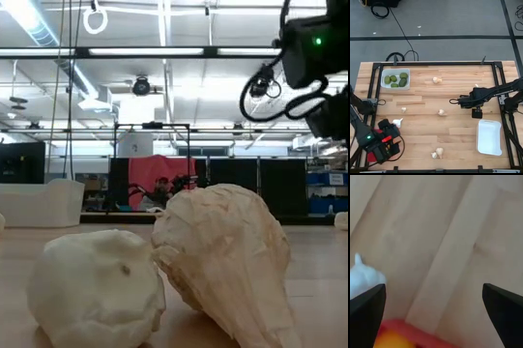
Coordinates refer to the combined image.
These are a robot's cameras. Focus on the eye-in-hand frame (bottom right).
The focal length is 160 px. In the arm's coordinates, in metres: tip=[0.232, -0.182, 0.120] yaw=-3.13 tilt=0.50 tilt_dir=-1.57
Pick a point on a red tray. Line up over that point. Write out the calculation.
Red tray: pixel (411, 336)
Going straight down, the gripper lands at: (428, 287)
Error right in the picture ≈ -0.023 m
Error up in the picture ≈ -0.054 m
Picture right, in the arm's axes = (cos(yaw), sin(yaw)) = (cos(-3.13), sin(-3.13)) = (-1.000, -0.012)
Picture up, in the arm's axes = (-sin(yaw), cos(yaw)) = (0.012, -1.000)
Move = error right * picture right + error up * picture up = -0.023 * (-1.000, -0.012) + (-0.054) * (0.012, -1.000) = (0.022, 0.054) m
New position = tip + move = (0.232, -0.182) + (0.022, 0.054) = (0.254, -0.128) m
Distance to move = sqrt(0.022^2 + 0.054^2) = 0.058 m
Lined up before moving (within 0.02 m)? 0.058 >= 0.02, so no
